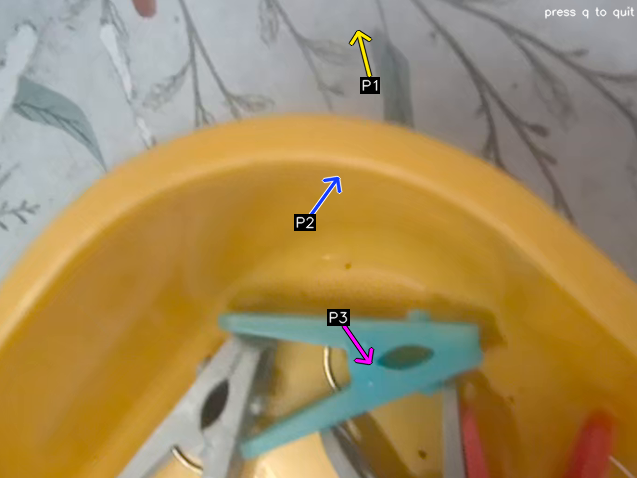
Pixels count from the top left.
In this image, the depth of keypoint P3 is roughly 13 cm.
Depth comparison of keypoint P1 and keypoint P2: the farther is keypoint P1.
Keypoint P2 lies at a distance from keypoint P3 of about 6 cm.
